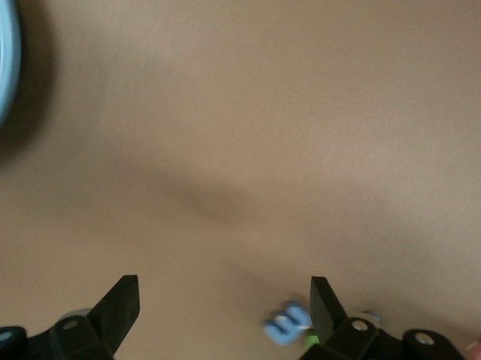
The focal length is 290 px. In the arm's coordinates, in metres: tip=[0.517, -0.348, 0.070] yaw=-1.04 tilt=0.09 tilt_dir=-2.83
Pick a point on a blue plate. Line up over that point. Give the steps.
Blue plate: at (12, 67)
Going straight down, the gripper lands at: (232, 241)
Offset right in the picture ~ -0.139 m
Offset up in the picture ~ 0.134 m
Picture right, in the arm's axes = (cos(yaw), sin(yaw)) = (cos(-1.04), sin(-1.04)) = (0.506, -0.862)
Picture up, in the arm's axes = (-sin(yaw), cos(yaw)) = (0.862, 0.506)
Move = offset right * picture right + offset up * picture up = -0.139 * (0.506, -0.862) + 0.134 * (0.862, 0.506) = (0.045, 0.188) m
New position = tip + move = (0.517, -0.348) + (0.045, 0.188) = (0.562, -0.160) m
Distance to move = sqrt(0.045**2 + 0.188**2) = 0.193 m
Lined up before moving (within 0.02 m)? 0.193 >= 0.02, so no
